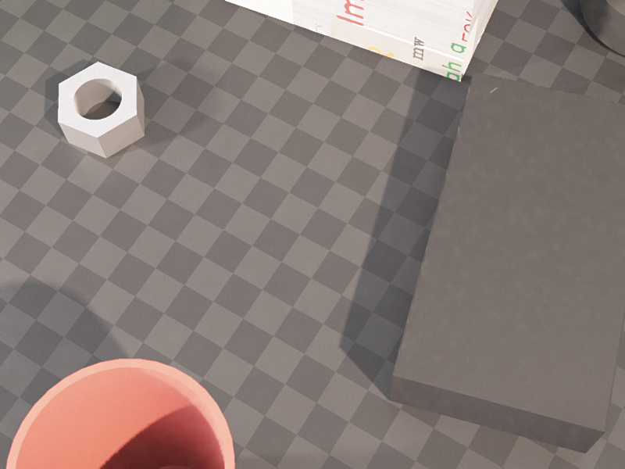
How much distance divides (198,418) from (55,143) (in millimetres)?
204

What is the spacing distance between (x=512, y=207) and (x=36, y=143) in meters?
0.240

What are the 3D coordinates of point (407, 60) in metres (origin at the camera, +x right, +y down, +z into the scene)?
(0.049, -0.090, 0.509)

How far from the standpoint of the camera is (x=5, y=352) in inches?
17.81

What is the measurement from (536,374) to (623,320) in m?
0.044

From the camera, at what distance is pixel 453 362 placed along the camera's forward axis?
0.402 meters

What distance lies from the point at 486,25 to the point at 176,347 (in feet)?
0.765

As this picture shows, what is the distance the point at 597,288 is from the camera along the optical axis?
41.3cm

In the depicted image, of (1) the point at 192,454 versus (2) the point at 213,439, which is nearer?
(2) the point at 213,439

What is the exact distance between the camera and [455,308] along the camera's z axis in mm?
412

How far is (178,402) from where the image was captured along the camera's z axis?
1.162 feet

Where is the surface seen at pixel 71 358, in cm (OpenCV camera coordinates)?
(-11.0, 5.7, 45.0)

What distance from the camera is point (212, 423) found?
1.103ft

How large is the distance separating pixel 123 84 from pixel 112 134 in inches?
1.05

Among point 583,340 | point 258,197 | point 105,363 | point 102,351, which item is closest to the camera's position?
point 105,363

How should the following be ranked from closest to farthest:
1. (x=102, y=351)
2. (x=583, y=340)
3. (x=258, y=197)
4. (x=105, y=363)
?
1. (x=105, y=363)
2. (x=583, y=340)
3. (x=102, y=351)
4. (x=258, y=197)

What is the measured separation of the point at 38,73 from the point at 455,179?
0.230 m

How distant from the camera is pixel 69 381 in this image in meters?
0.334

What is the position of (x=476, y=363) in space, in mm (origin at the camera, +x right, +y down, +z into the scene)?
(67, 52, 401)

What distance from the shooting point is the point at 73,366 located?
44.8 cm

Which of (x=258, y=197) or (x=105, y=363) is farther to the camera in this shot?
(x=258, y=197)

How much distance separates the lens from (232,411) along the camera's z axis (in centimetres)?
43.7

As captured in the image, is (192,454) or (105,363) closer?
(105,363)
